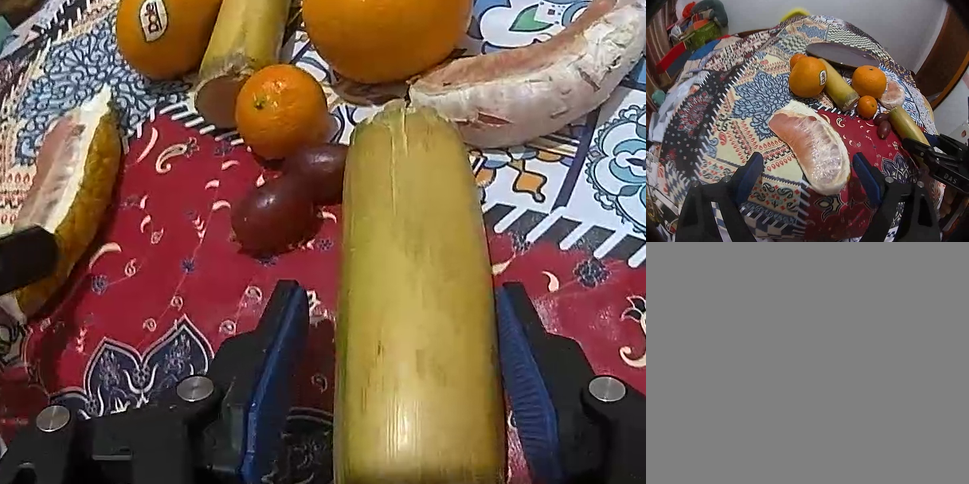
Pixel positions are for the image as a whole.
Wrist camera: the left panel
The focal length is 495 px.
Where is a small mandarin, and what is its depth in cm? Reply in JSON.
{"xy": [279, 109], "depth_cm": 16.2}
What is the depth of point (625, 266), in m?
0.12
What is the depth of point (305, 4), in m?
0.18
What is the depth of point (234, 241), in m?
0.15
